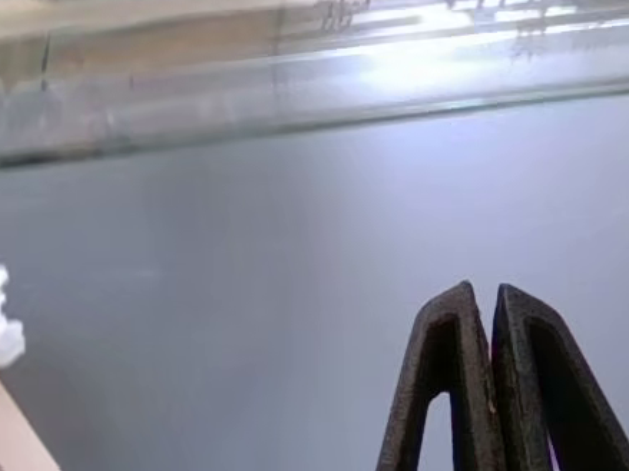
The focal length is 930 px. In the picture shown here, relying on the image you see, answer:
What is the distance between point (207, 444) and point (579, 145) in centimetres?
33.6

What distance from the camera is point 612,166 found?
48.9 centimetres

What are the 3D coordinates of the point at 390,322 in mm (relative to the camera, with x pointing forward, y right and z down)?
(563, 47, 54)

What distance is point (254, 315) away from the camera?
0.55 metres

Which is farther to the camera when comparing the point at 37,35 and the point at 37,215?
the point at 37,215

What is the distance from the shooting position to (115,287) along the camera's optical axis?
0.53 m

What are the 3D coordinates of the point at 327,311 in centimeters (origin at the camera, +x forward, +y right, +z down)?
(55.5, 0.8, 4.6)

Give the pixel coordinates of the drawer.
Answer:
[493,42]

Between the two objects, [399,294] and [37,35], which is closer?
[37,35]

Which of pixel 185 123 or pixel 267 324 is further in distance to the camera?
pixel 267 324

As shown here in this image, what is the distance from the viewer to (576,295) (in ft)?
1.83

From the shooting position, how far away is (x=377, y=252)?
0.52 metres

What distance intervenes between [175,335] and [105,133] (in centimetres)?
24.9

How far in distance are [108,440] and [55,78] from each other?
375mm

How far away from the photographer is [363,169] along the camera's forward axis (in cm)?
48.0

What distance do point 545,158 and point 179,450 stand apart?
1.101 ft

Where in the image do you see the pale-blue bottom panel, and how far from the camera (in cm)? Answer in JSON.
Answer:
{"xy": [493, 214], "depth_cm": 50.6}

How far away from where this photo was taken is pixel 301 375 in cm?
59.7

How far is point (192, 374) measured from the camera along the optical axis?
0.59m
